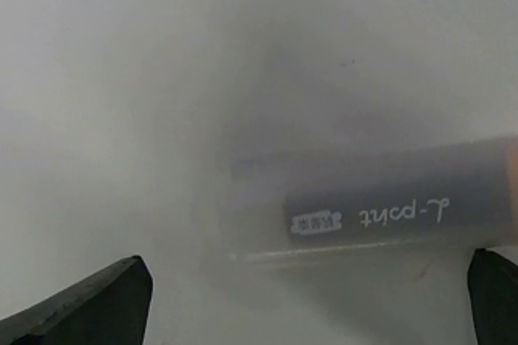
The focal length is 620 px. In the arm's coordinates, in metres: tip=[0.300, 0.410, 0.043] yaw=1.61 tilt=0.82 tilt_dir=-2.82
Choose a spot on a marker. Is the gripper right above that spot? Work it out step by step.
Marker: pixel (503, 191)
Where the gripper would land: (325, 257)
Error right in the image ≈ 0.045 m
Error up in the image ≈ 0.018 m
Image right, in the arm's axes = (cos(yaw), sin(yaw)) = (cos(1.61), sin(1.61)) = (-0.039, 0.999)
Image up, in the arm's axes = (-sin(yaw), cos(yaw)) = (-0.999, -0.039)
Move = error right × image right + error up × image up = 0.045 × (-0.039, 0.999) + 0.018 × (-0.999, -0.039) = (-0.020, 0.044) m
Target = tip + move = (0.300, 0.410) + (-0.020, 0.044) = (0.280, 0.454) m
Distance to move = √((-0.020)² + 0.044²) = 0.048 m
Lined up (within 0.02 m)? 0.048 ≥ 0.02, so no
